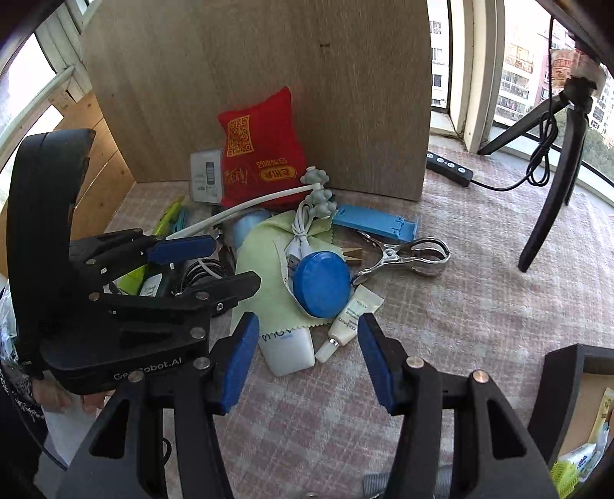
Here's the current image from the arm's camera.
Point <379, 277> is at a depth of 19.2 cm.
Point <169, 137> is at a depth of 27.2 cm.
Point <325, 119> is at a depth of 18.6 cm.
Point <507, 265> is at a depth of 16.2 cm.
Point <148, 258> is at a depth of 14.2 cm.
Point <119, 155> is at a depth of 37.0 cm.
